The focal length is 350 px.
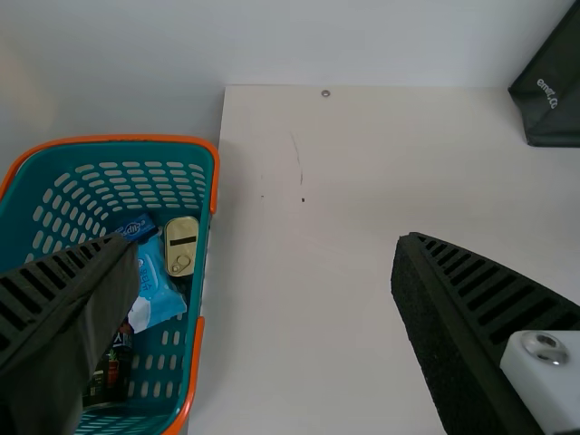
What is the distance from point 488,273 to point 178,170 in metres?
0.51

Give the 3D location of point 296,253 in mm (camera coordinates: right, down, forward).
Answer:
(9, 54, 467)

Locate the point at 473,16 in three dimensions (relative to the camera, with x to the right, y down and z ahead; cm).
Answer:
(26.0, -27.6, 49.5)

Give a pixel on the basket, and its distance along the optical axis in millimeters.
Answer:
(201, 249), 402 millimeters

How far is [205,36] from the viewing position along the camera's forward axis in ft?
1.71

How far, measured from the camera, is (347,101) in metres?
0.59

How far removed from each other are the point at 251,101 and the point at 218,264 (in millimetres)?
281

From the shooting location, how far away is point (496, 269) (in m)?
0.09

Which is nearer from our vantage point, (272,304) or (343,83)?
(272,304)

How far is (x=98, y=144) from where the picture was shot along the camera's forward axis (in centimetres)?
49.5

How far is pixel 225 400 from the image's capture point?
38.9cm

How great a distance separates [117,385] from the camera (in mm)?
473

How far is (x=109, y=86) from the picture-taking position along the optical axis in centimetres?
60.1

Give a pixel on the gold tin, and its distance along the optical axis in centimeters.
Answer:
[181,257], 55.9 centimeters

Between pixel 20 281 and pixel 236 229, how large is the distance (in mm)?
397

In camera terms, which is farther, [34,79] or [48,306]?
[34,79]

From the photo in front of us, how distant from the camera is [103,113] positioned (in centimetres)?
65.5

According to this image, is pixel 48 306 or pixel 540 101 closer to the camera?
pixel 48 306

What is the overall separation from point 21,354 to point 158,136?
0.48 meters
